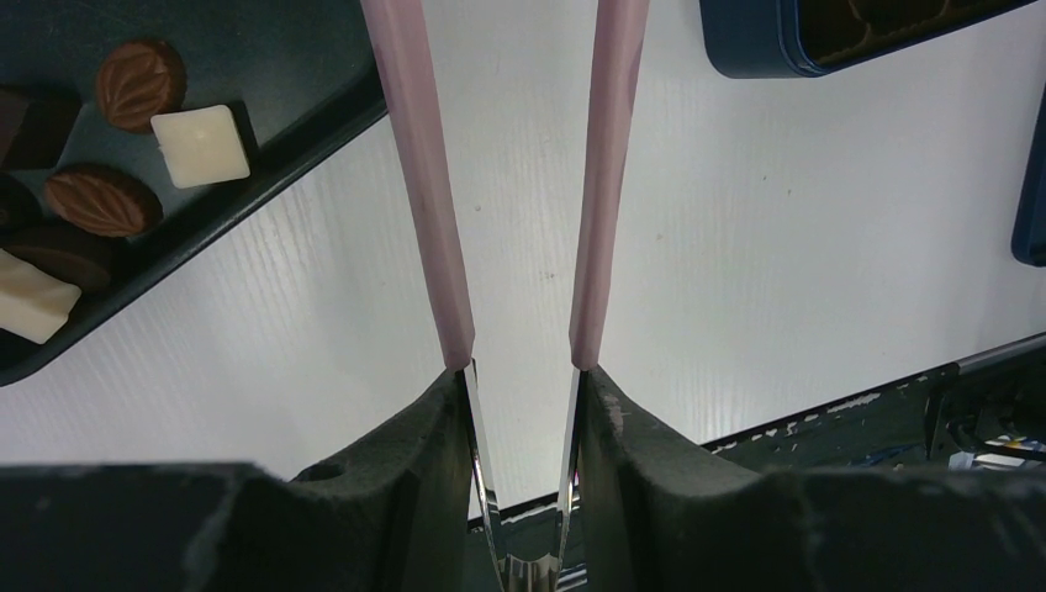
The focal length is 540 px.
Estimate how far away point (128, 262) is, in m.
0.209
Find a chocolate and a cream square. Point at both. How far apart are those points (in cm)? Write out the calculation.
Chocolate: at (140, 83), depth ≈ 18.9 cm
Cream square: at (201, 147), depth ≈ 19.9 cm
Offset in the image plane ≈ 2.6 cm
Depth offset = 19.9 - 18.9 = 1.0 cm
Distance = √(offset in the image plane² + depth offset²) = √(2.6² + 1.0²) = 2.8 cm
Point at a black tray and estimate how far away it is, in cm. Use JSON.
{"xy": [278, 58], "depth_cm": 21.1}
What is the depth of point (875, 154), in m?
0.316
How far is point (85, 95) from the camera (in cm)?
19.7
